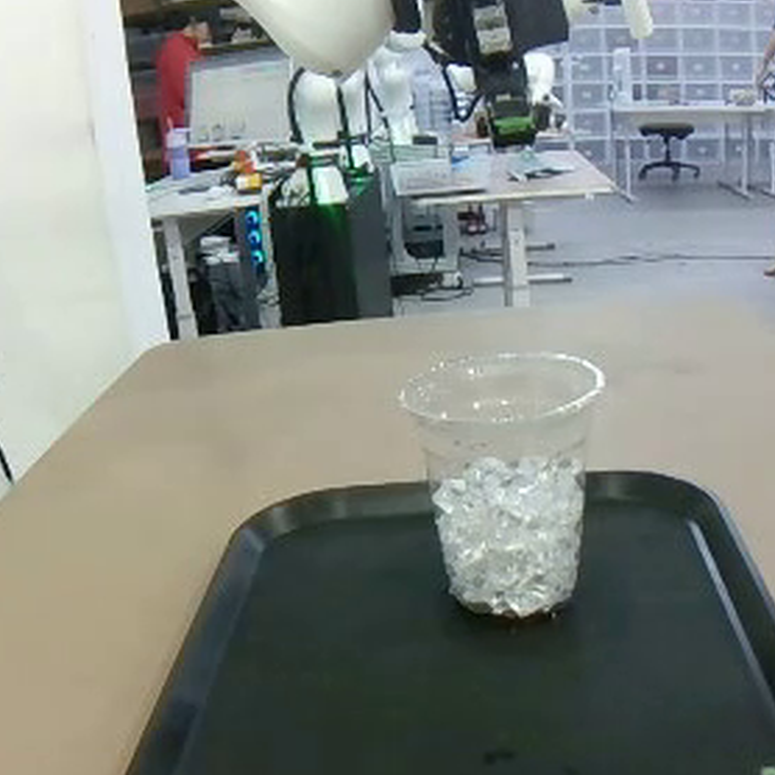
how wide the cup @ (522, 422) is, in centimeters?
6.9 centimetres
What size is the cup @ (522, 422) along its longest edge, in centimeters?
11.4 centimetres
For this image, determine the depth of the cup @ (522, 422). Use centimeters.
39.8 centimetres
